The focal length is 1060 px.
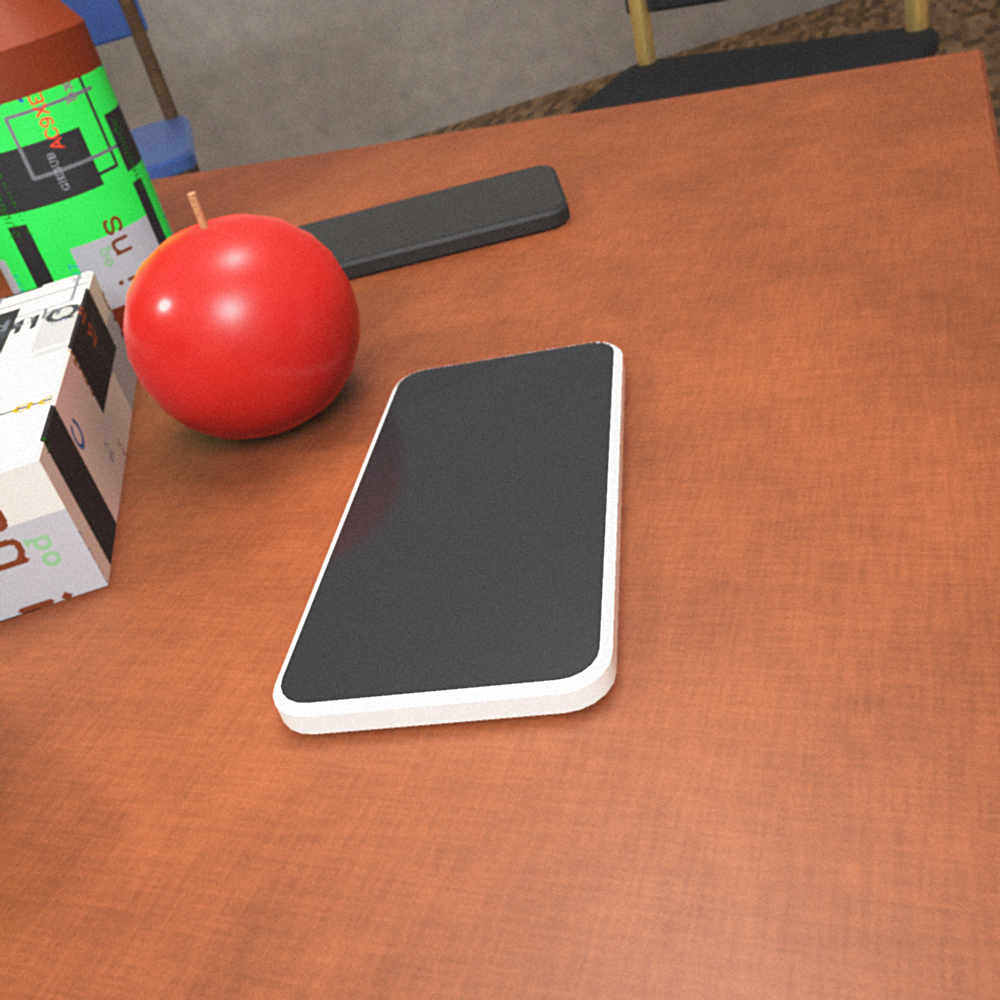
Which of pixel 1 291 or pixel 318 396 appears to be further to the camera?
pixel 1 291

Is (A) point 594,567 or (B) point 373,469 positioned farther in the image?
(B) point 373,469

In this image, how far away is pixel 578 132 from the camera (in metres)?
0.536

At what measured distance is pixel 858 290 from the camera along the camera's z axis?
31.9 cm

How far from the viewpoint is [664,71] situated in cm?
149.9

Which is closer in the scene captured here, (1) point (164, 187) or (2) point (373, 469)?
(2) point (373, 469)

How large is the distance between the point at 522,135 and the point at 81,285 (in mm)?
272

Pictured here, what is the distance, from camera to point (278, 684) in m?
0.216

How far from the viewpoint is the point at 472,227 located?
0.426 m

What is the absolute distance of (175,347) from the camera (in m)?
0.291

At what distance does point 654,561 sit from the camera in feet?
0.767

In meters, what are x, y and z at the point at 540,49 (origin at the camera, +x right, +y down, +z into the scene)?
(0.133, -1.476, 3.458)

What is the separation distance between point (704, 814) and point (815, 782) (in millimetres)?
19

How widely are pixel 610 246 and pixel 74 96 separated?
0.679 ft

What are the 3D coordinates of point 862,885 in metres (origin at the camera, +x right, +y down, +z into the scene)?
(0.054, 0.058, 0.158)

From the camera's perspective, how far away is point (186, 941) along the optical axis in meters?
0.178

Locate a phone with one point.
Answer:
(473, 552)

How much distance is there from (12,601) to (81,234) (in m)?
0.190
